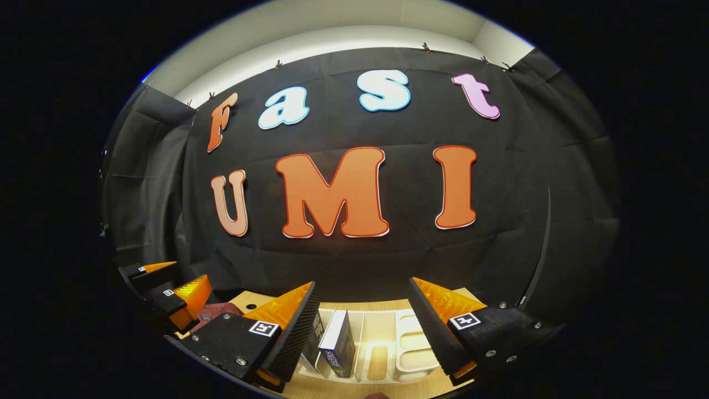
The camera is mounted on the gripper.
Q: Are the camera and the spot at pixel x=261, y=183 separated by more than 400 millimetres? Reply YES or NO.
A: YES
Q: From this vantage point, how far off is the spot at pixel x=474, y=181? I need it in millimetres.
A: I'd estimate 479 millimetres.
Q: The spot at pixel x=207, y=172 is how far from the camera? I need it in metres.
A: Estimated at 0.602 metres.
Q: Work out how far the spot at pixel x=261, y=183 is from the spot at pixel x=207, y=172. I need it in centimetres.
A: Somewhere around 36.7 centimetres.
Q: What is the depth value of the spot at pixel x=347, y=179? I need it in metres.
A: Somewhere near 0.518 metres.
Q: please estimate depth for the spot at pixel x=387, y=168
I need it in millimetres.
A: Looks like 502 millimetres.
